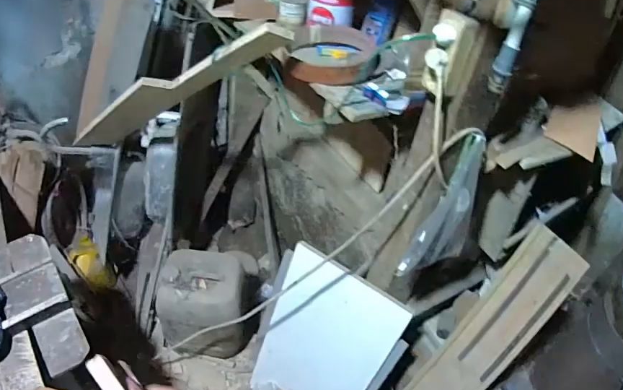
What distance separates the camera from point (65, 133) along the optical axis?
2211 millimetres

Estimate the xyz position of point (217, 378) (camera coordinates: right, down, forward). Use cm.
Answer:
(-37.6, 71.3, 161.1)

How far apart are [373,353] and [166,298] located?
71.1 centimetres

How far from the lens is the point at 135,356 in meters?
1.538

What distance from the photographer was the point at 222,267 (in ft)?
4.848

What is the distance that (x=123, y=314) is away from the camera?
1681 mm

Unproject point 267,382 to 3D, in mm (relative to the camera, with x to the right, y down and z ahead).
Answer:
(-162, 672, 1499)

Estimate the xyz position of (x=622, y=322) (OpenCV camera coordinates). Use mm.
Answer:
(1137, 403, 1268)

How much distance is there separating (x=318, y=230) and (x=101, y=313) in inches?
36.81

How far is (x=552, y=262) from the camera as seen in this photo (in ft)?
3.907

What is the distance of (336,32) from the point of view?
1030 millimetres

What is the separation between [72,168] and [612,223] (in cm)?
266.2

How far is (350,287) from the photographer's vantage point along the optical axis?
121.8 cm

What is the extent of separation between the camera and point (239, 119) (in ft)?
5.524

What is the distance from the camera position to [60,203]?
167.3cm
